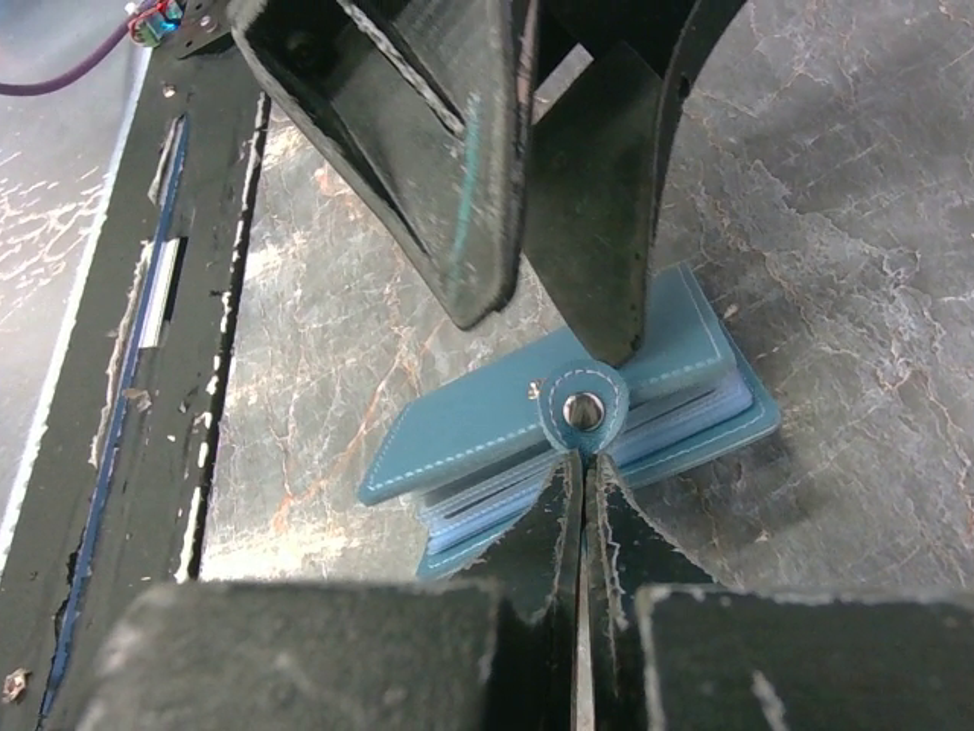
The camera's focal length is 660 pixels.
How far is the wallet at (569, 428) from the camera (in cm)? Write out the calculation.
Real span ≈ 9.2 cm
Opposite edges: (416, 508), (732, 344)
Apparent span = √((732 − 416)² + (508 − 344)²) = 356 px
Depth = focal length × real span ÷ apparent span = 660 × 9.2 ÷ 356 = 17.1 cm
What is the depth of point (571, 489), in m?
0.104
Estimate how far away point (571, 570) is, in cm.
7.7
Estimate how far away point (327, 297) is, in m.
0.286
